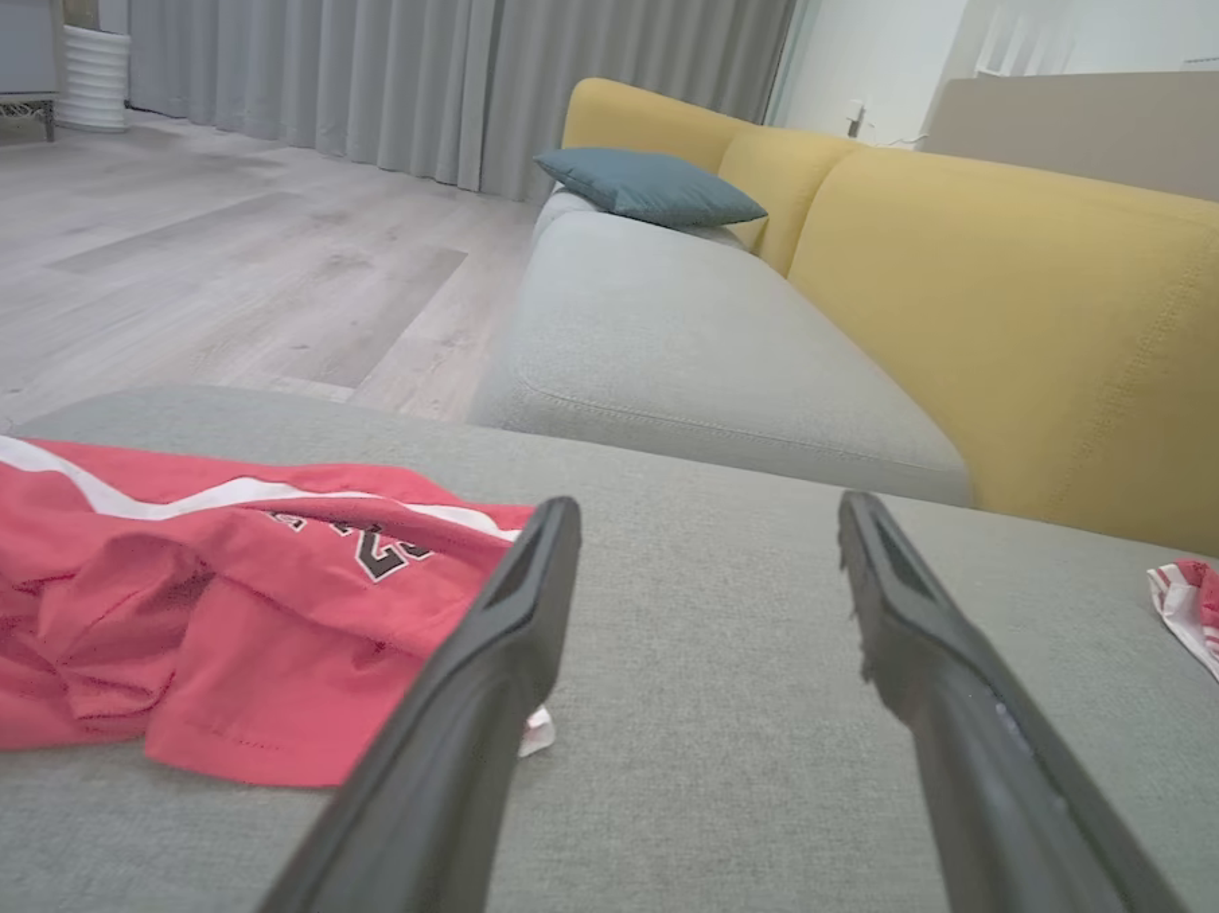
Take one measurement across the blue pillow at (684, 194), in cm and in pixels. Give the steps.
Physical size ~ 64.7 cm
Edge pixels: (535, 159), (766, 214)
Apparent size = sqrt((766 - 535)**2 + (214 - 159)**2) = 237 px
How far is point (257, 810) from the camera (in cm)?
19.5
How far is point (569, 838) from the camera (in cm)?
21.3
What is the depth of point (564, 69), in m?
3.267
